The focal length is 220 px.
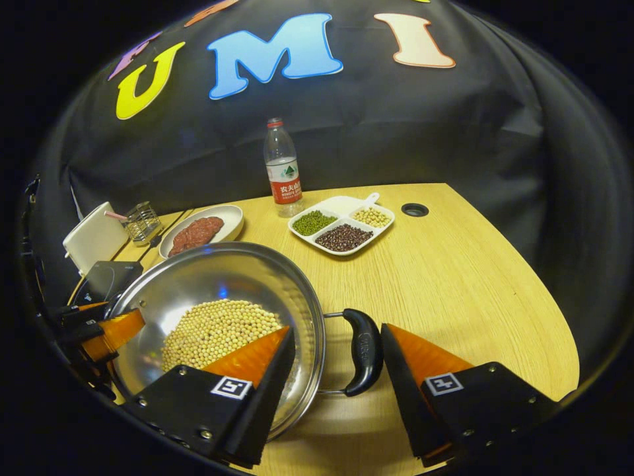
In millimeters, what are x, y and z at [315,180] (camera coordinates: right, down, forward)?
(-6, -164, 517)

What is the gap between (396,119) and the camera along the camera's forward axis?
396 mm

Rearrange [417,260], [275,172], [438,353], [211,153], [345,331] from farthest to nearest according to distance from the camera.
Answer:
[211,153]
[275,172]
[417,260]
[345,331]
[438,353]

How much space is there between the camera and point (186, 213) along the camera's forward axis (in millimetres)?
555

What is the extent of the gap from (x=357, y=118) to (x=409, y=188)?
22.8cm

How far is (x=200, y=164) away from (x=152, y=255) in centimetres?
30.9

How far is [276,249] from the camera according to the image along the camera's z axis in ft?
1.15

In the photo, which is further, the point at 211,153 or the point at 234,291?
the point at 211,153

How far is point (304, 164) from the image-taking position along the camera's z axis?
49.5 centimetres

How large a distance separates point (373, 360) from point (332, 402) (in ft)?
0.26

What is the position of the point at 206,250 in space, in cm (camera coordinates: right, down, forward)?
(-14.2, 1.7, 24.7)

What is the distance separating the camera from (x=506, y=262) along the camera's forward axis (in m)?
0.22

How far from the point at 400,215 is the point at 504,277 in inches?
8.87

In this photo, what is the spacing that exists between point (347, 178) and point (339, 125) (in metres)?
0.15

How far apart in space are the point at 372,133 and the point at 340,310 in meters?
0.43

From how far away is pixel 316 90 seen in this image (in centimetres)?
38.1

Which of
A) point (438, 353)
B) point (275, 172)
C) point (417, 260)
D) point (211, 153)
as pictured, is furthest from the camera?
point (211, 153)

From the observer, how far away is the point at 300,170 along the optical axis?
0.51 m

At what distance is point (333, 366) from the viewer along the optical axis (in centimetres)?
16.7

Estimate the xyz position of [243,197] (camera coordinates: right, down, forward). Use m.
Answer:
(-0.209, -0.130, 0.568)

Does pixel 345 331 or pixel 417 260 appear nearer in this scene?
pixel 345 331

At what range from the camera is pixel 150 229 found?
0.47 metres

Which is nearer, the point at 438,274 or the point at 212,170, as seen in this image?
the point at 438,274
